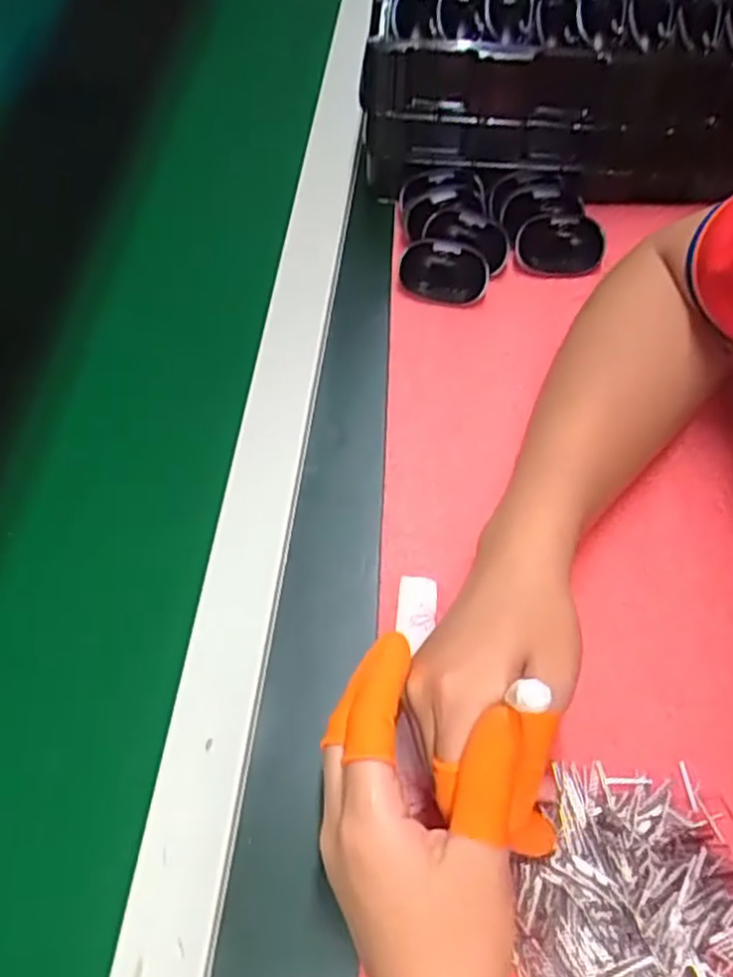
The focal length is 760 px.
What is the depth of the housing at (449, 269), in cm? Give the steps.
Edge pixels: (398, 275), (489, 275)
Physical size ≈ 6.0 cm
Apparent size = 489 − 398 = 91 px
Depth = focal length × physical size / apparent size = 760 × 6.0 / 91 = 50.1 cm
